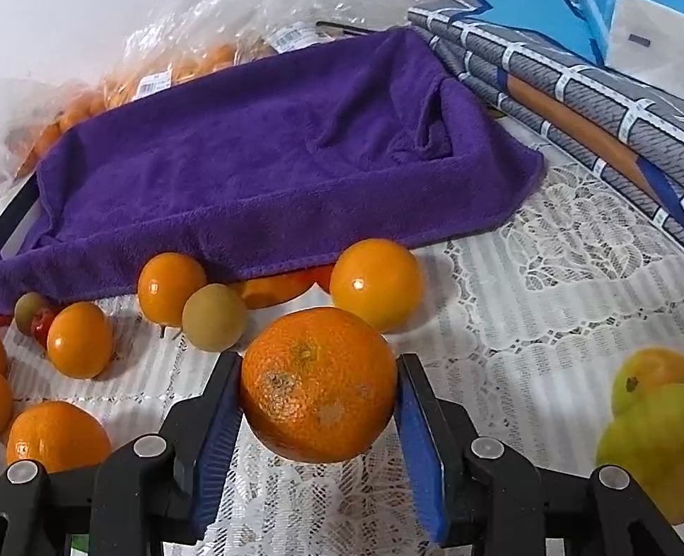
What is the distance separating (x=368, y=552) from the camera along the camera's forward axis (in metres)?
0.108

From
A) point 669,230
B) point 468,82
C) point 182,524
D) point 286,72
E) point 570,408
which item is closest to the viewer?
point 182,524

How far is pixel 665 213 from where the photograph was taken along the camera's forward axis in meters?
0.152

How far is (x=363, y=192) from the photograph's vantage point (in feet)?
0.561

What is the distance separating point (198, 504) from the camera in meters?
0.067

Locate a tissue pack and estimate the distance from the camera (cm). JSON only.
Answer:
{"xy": [649, 20], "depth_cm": 17.4}

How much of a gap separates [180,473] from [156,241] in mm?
136

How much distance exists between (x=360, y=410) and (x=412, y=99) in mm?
199

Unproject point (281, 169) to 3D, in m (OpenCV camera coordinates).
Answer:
(-0.035, -0.063, 0.248)

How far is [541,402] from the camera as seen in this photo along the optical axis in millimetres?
129

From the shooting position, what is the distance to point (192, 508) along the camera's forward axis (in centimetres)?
6.5

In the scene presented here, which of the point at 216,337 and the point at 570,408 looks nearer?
the point at 570,408

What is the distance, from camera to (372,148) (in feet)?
0.776

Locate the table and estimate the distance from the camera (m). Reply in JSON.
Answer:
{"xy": [557, 267], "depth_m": 0.162}

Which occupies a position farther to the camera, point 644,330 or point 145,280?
point 145,280

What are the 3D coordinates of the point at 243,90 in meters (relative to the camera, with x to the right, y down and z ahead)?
(-0.080, -0.153, 0.327)

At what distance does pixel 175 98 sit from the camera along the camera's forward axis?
1.090 ft

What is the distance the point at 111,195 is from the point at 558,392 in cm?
30.6

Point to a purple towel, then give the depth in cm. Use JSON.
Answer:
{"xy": [268, 154], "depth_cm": 26.4}
